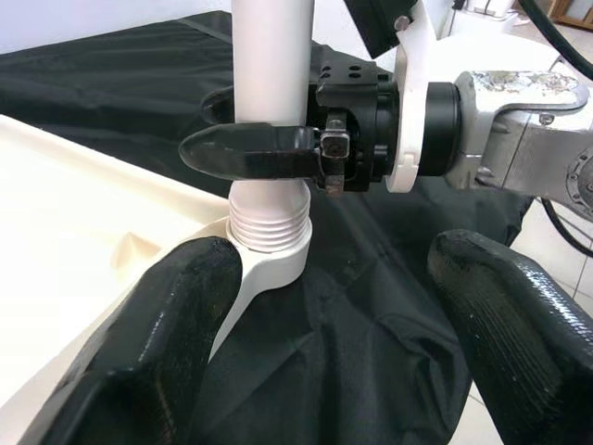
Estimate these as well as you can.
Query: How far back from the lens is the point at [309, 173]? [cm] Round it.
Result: about 17cm
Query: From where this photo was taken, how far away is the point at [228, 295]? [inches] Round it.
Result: about 4in
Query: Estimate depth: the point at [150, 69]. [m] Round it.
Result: about 0.48m
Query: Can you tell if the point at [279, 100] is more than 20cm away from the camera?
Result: no
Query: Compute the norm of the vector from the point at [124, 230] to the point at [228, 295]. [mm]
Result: about 178mm
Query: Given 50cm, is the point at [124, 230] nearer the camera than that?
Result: yes
